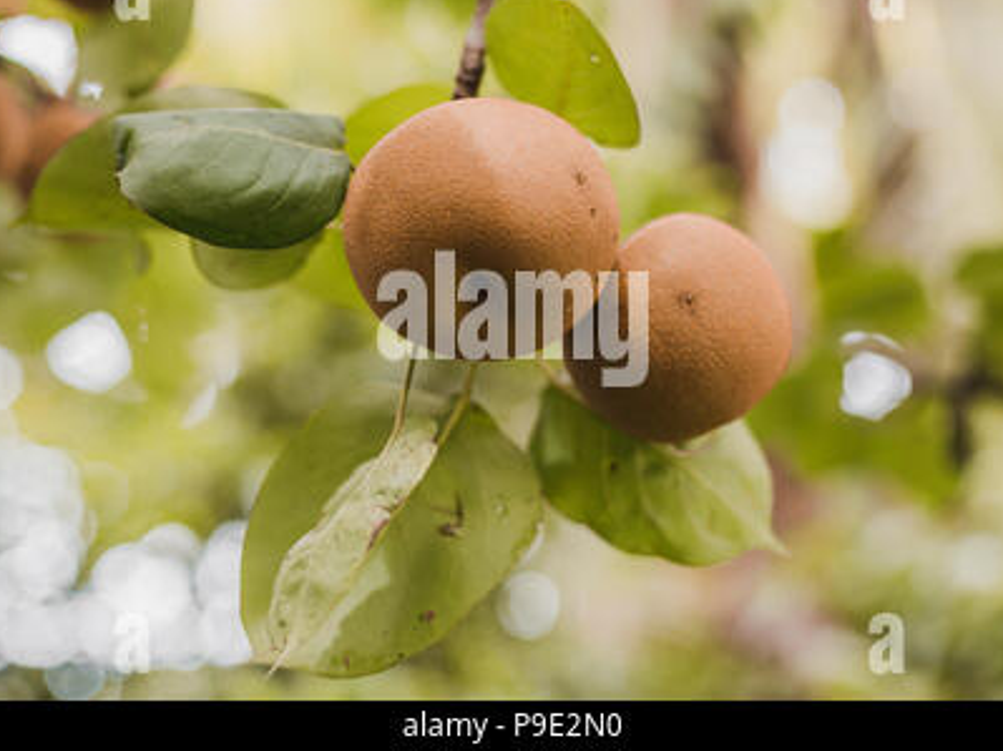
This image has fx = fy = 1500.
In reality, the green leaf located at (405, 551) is 7 cm wide.
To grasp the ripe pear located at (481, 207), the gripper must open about 7 cm.
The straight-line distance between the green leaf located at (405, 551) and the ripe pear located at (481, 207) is 10 cm.
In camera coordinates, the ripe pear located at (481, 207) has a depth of 36 cm.
